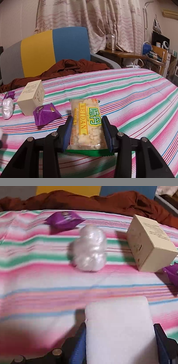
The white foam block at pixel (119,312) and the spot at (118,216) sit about 11 inches from each other.
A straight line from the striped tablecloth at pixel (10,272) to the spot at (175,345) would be 8 inches long.
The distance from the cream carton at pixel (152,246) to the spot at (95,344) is 6 inches.
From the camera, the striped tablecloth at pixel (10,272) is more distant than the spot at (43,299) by 1 inch.
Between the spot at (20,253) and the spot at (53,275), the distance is 3 inches.
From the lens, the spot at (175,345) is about 3 inches away.
